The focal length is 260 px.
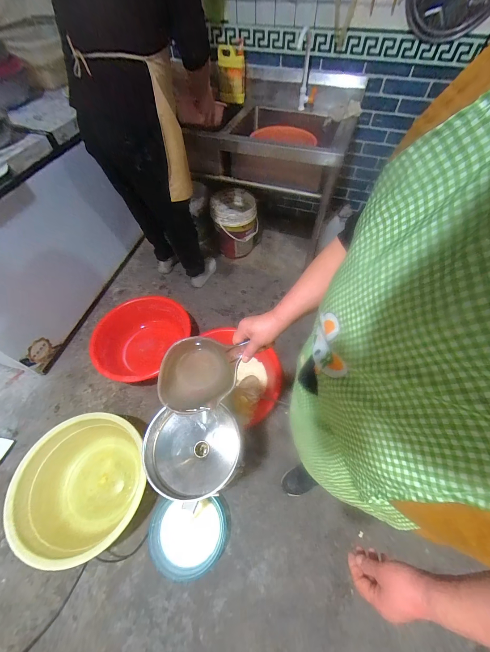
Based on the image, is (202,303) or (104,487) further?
(202,303)

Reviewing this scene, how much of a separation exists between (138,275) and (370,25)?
1910 millimetres

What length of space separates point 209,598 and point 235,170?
6.188 feet

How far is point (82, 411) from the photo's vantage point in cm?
132.6

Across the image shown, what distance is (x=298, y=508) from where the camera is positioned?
3.516ft

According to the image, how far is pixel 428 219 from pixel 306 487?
3.921 feet

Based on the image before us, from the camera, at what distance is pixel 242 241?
1791 millimetres

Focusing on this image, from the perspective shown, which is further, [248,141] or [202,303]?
[202,303]

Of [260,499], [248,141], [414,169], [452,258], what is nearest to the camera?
[452,258]

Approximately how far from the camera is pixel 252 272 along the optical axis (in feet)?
6.182

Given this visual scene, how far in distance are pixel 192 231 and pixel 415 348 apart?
162.6cm

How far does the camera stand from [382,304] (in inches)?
7.96

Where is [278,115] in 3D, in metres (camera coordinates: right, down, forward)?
(0.191, -1.203, 1.498)

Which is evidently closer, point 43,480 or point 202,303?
point 43,480

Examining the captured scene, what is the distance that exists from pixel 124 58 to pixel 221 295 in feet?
3.663

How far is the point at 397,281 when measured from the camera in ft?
0.632

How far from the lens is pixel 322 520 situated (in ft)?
3.413

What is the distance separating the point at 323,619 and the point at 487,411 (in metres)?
1.279

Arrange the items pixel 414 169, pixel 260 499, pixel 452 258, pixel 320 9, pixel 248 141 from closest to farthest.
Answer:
pixel 452 258
pixel 414 169
pixel 260 499
pixel 248 141
pixel 320 9

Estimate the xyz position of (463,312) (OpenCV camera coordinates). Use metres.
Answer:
(0.124, -0.008, 0.146)

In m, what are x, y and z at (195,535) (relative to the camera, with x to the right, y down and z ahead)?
(-0.195, 0.822, 0.991)

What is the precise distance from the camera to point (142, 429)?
124.7cm

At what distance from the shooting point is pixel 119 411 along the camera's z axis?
131.8 centimetres
